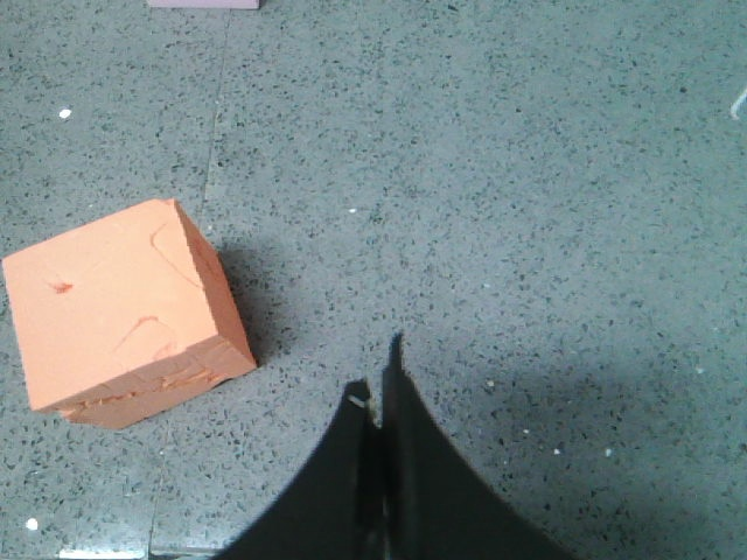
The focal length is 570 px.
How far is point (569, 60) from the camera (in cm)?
30.4
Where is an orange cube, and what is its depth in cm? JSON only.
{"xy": [128, 323], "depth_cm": 19.7}
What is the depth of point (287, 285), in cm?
26.3
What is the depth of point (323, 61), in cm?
31.1
